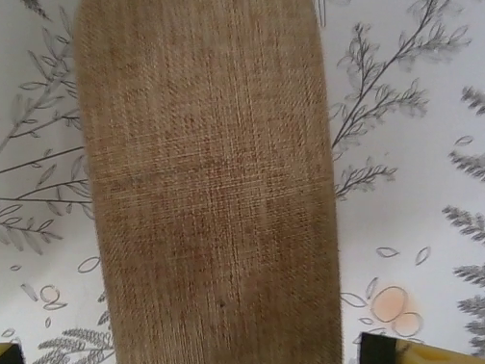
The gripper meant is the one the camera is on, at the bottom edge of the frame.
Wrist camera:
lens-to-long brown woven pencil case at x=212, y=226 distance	3 inches
